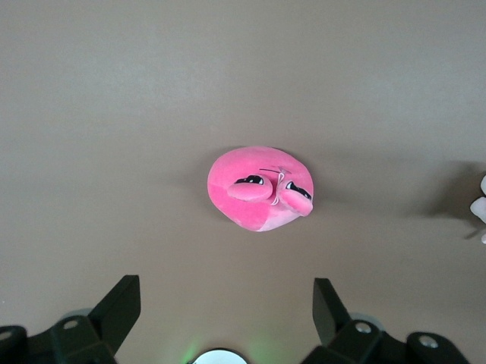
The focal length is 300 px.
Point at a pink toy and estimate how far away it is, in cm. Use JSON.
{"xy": [260, 186], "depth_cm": 40.4}
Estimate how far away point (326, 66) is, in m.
0.533
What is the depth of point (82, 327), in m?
0.104
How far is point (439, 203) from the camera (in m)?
0.584
